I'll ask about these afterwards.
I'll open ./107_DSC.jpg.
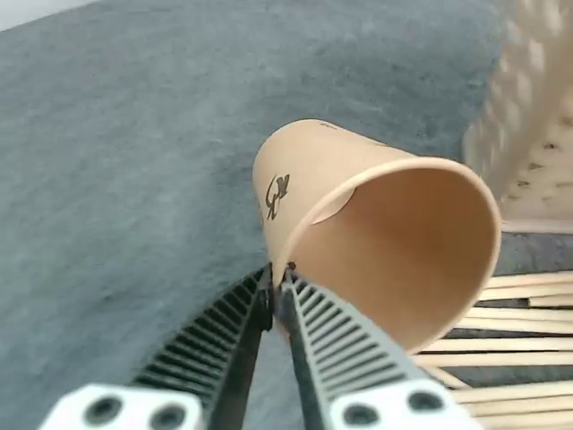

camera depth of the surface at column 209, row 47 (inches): 13
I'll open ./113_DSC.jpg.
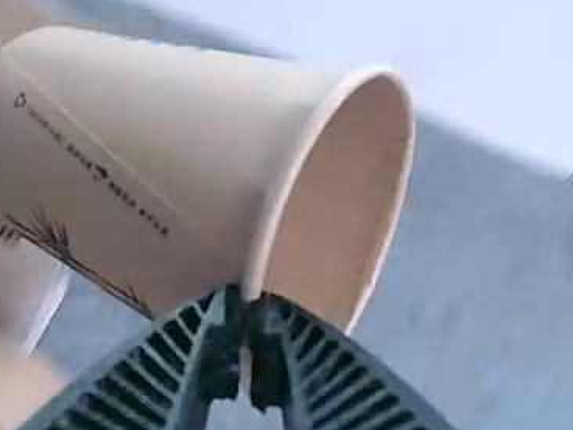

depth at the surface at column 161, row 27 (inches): 21
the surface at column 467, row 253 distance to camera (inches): 21
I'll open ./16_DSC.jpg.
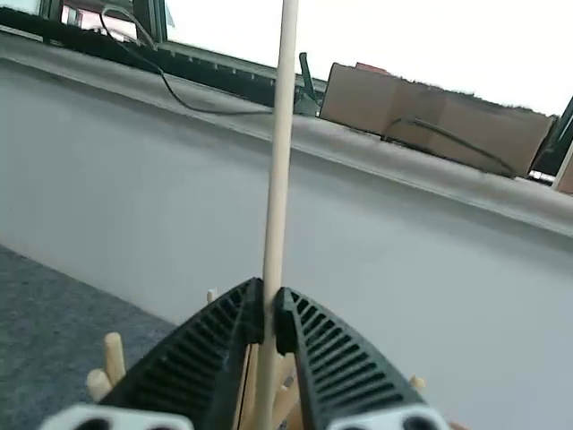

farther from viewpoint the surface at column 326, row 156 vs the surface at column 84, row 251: surface at column 84, row 251
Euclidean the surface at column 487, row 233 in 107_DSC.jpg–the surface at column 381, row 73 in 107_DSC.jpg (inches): 7
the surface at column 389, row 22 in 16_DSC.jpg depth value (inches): 27
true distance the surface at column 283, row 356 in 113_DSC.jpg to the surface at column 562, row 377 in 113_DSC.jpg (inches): 17
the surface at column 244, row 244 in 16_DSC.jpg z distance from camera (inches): 17
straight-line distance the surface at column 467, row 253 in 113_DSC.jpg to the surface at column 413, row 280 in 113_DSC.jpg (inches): 3
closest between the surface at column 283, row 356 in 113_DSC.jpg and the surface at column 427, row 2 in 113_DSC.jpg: surface at column 283, row 356 in 113_DSC.jpg
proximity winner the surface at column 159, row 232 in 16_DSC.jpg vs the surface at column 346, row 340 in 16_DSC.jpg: surface at column 346, row 340 in 16_DSC.jpg
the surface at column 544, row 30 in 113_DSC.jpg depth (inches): 21
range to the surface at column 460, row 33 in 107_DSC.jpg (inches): 11
